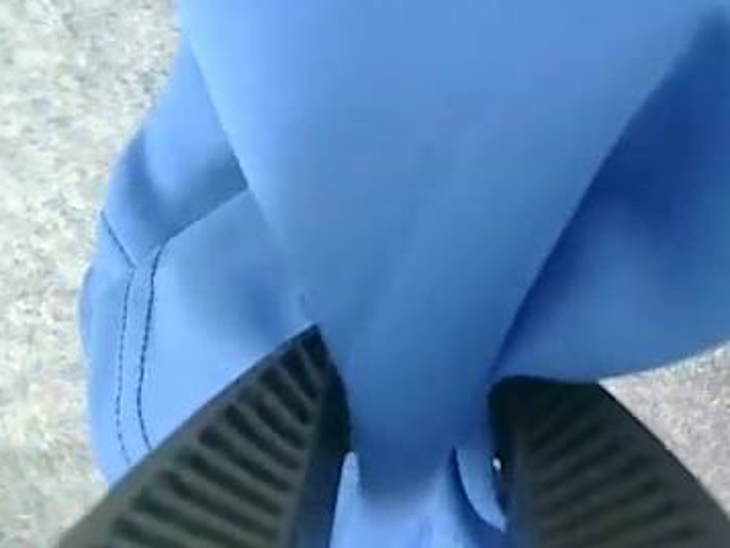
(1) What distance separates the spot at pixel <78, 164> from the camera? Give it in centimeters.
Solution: About 24.3 cm.
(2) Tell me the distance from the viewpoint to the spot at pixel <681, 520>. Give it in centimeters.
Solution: Looks like 9.1 cm.
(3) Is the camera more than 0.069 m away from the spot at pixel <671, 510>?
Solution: Yes.
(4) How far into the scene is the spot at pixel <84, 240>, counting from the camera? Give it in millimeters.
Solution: It's 250 mm away.
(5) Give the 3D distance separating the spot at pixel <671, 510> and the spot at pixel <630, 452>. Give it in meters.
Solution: 0.010 m
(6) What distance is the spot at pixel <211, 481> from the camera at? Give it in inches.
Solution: Roughly 3.9 in.
